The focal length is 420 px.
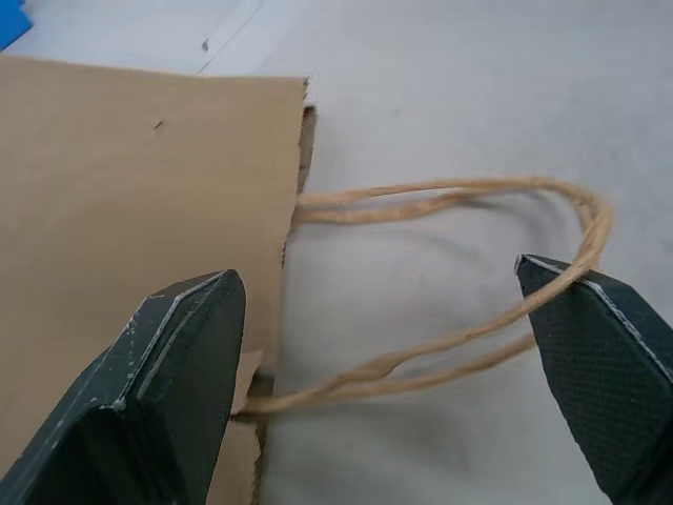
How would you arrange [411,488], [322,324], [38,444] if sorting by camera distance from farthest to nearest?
[322,324] → [411,488] → [38,444]

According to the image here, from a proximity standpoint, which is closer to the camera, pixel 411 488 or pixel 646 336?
pixel 646 336

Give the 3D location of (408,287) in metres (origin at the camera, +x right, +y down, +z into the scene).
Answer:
(0.021, 0.010, 0.125)

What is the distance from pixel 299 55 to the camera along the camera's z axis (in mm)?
209

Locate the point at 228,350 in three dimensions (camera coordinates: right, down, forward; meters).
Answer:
(-0.022, 0.020, 0.083)

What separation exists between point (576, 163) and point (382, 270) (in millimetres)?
72

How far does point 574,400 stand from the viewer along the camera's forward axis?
0.253 feet

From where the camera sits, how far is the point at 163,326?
6.6 centimetres

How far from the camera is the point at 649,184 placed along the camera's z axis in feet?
0.410

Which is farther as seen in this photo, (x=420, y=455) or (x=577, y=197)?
(x=577, y=197)

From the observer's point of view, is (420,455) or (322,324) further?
(322,324)

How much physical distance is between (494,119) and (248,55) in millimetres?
139

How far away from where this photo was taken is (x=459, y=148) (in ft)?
0.484

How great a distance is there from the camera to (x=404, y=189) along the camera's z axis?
0.142 metres

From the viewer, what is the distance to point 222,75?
8.61 inches

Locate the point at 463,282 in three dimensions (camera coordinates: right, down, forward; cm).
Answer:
(3.7, 0.9, 12.2)

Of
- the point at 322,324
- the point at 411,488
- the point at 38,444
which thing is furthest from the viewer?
the point at 322,324

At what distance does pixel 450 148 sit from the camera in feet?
0.487

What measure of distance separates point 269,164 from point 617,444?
0.420ft

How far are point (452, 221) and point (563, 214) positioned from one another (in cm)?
3.3

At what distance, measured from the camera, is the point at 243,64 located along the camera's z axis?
218 millimetres

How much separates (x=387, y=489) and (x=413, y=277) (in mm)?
58

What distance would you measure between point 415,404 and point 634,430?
51mm
